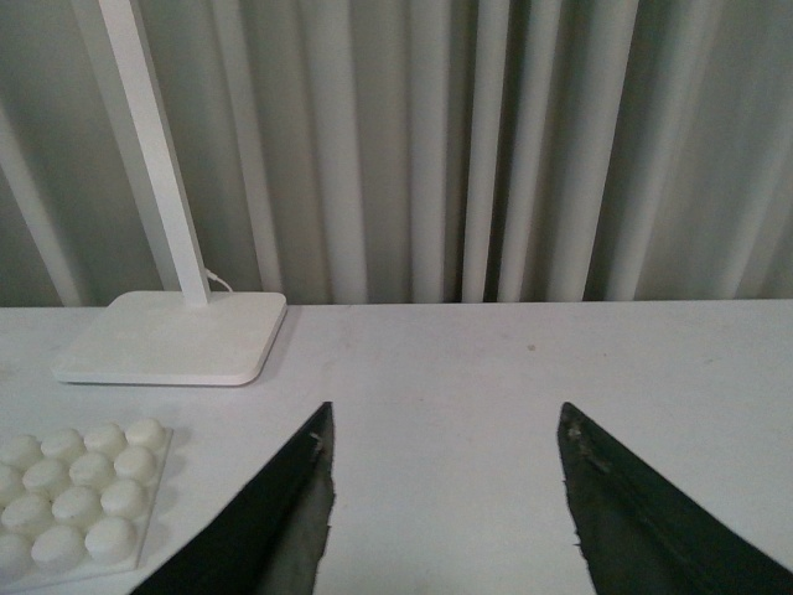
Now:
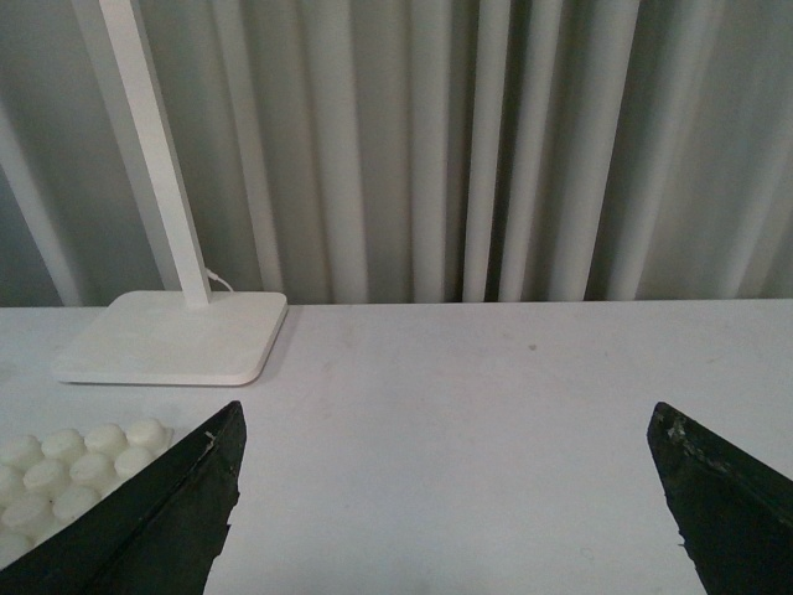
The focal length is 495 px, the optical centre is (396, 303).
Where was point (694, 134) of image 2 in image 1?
[693, 134]
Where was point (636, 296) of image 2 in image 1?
[635, 297]
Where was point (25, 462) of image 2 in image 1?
[24, 462]
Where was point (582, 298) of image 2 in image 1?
[581, 298]
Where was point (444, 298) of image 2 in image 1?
[443, 297]
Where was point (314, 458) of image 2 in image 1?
hidden
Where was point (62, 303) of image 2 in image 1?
[62, 303]
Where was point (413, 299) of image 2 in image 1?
[412, 298]
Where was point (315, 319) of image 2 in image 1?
[314, 319]
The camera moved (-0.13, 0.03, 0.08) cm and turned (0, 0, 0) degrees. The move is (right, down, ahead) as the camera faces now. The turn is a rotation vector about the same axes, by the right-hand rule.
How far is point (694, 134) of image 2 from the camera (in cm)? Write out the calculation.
Match in image 1: (693, 134)
Lens distortion: small
Without the rotation = (693, 134) rotated by (0, 0, 0) degrees = (693, 134)
Shift in x = 693 − 694 = -1 px, too small to triangulate
Depth ≈ 53.1 cm
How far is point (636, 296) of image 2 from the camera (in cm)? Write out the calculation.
Match in image 1: (635, 297)
Lens distortion: small
Without the rotation = (635, 297) rotated by (0, 0, 0) degrees = (635, 297)
Shift in x = 635 − 636 = -1 px, too small to triangulate
Depth ≈ 61.2 cm
